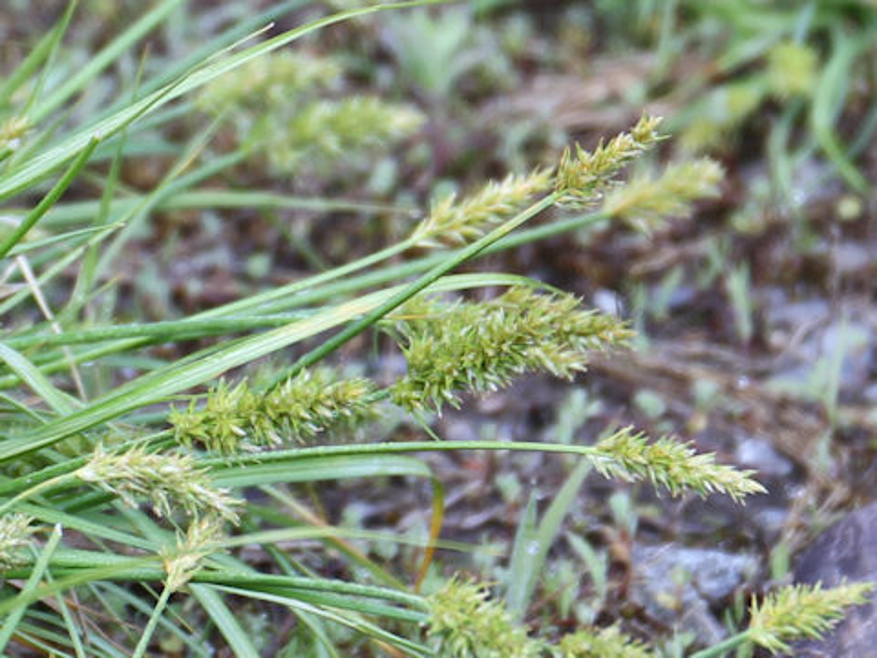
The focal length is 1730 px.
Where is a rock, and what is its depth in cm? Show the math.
Position in the image: (687, 585)
Endpoints: (634, 580), (751, 576)
Apparent span = sqrt((751 - 634)**2 + (580 - 576)**2) = 117 px
Physical span ~ 2.2 cm
Distance from the camera = focal length * physical span / apparent span = 1730 * 2.2 / 117 = 32.5 cm
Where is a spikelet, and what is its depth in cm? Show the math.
Position in the image: (497, 344)
Endpoints: (393, 386), (622, 322)
Apparent span = sqrt((622 - 393)**2 + (386 - 322)**2) = 238 px
Physical span ~ 3.7 cm
Distance from the camera = focal length * physical span / apparent span = 1730 * 3.7 / 238 = 26.9 cm
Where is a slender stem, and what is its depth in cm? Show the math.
Position in the image: (393, 452)
Endpoints: (200, 459), (598, 448)
Apparent span = sqrt((598 - 200)**2 + (459 - 448)**2) = 398 px
Physical span ~ 6.3 cm
Distance from the camera = focal length * physical span / apparent span = 1730 * 6.3 / 398 = 27.4 cm
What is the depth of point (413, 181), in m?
0.45
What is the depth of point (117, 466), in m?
0.25
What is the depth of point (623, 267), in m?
0.42
